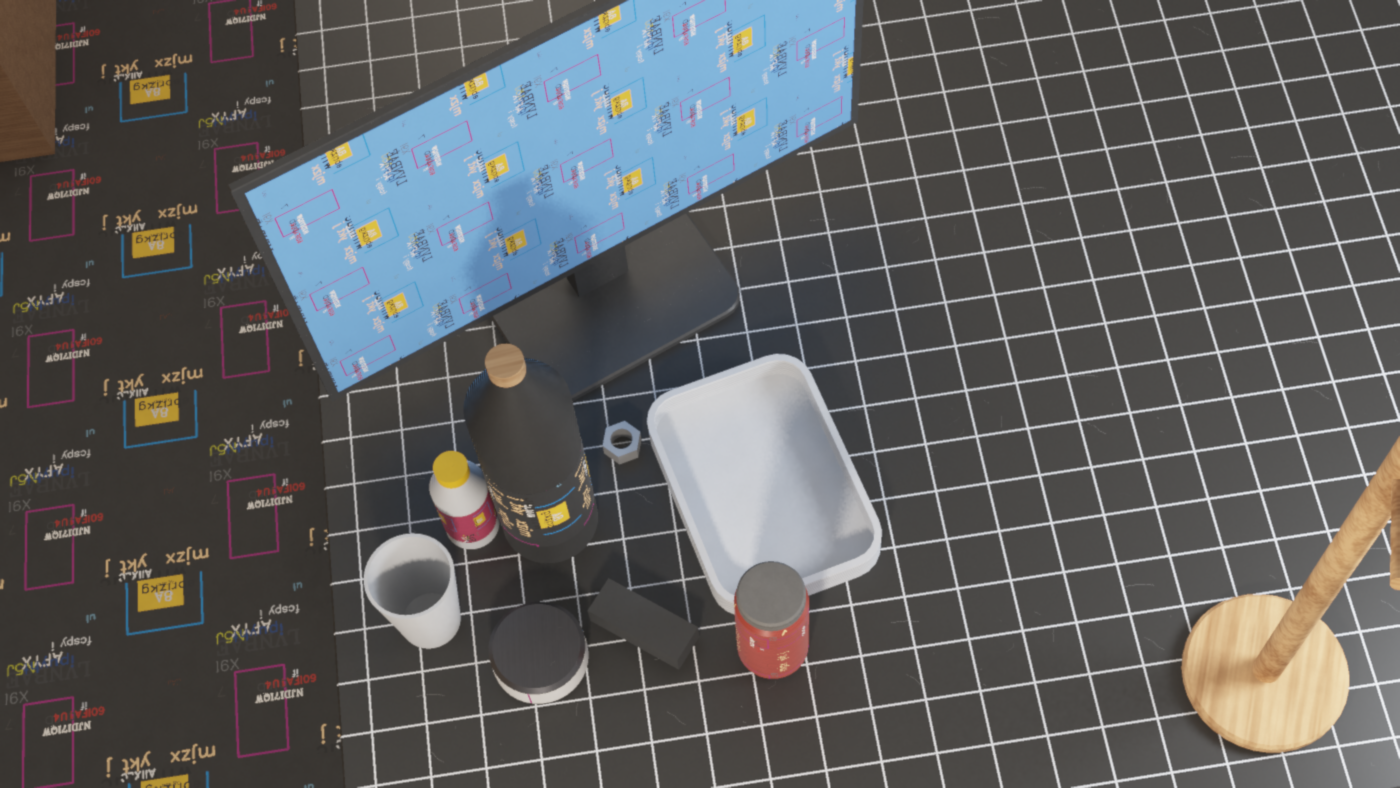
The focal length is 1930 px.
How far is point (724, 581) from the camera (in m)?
1.732
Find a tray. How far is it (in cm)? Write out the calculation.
Pixel: (763, 477)
Edge pixels: (681, 517), (845, 450)
Apparent size = sqrt((845 - 681)^2 + (517 - 450)^2) = 177 px
Actual size: about 16.5 cm
Distance = focal length * actual size / apparent size = 1930 * 16.5 / 177 = 179.9 cm
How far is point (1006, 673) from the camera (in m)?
1.685
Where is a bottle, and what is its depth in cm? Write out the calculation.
Pixel: (531, 455)
Edge pixels: (482, 469), (579, 436)
Apparent size = sqrt((579 - 482)^2 + (469 - 436)^2) = 102 px
Actual size: about 8.4 cm
Distance = focal length * actual size / apparent size = 1930 * 8.4 / 102 = 158.9 cm
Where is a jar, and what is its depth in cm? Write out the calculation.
Pixel: (772, 619)
Edge pixels: (735, 620), (808, 620)
Apparent size = 808 - 735 = 73 px
Actual size: about 6.0 cm
Distance = focal length * actual size / apparent size = 1930 * 6.0 / 73 = 158.6 cm
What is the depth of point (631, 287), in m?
1.865
